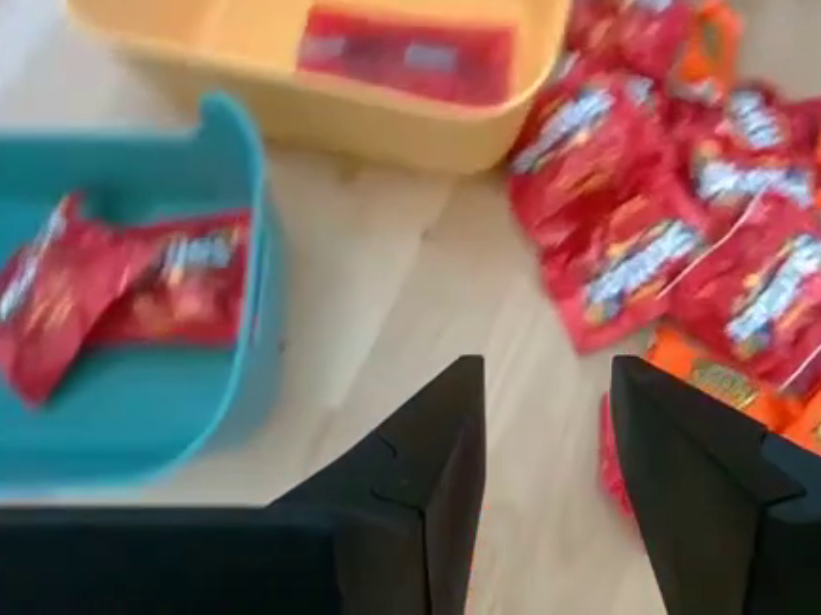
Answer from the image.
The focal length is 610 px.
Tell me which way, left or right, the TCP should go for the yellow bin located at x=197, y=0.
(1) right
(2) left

(2) left

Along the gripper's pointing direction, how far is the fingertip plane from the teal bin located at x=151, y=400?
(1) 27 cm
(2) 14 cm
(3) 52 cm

(2) 14 cm

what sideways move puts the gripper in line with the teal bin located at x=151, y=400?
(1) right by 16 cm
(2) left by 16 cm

(2) left by 16 cm

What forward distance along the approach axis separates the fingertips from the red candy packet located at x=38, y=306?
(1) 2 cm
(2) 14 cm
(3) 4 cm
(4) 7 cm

(2) 14 cm

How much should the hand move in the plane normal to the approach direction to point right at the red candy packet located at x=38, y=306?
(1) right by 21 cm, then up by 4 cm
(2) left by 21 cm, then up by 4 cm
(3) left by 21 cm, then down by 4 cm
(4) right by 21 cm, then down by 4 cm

(3) left by 21 cm, then down by 4 cm

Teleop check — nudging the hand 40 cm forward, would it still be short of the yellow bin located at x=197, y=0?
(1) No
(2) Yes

(1) No

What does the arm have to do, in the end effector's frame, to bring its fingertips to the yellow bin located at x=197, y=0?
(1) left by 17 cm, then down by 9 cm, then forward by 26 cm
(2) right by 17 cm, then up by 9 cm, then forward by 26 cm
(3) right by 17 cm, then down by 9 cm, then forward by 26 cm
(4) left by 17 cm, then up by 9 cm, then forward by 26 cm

(4) left by 17 cm, then up by 9 cm, then forward by 26 cm

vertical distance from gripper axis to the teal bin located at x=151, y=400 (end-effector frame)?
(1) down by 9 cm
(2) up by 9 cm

(1) down by 9 cm

